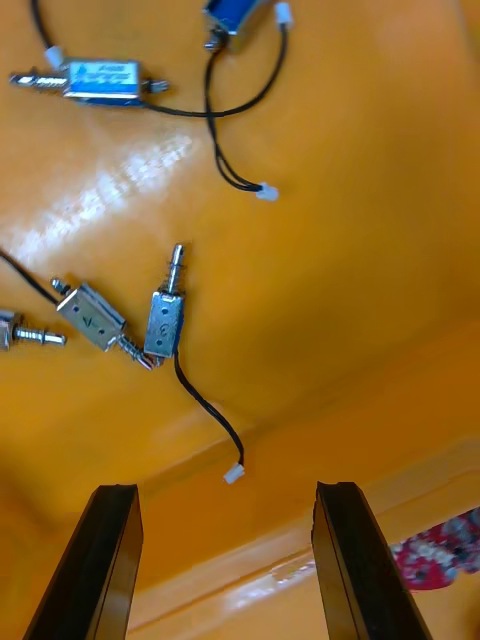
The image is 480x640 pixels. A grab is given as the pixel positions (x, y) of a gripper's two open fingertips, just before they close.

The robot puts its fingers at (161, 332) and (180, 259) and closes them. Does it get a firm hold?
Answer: No

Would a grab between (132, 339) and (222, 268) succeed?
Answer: No

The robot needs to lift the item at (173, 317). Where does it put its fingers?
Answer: [[131, 291], [209, 302]]

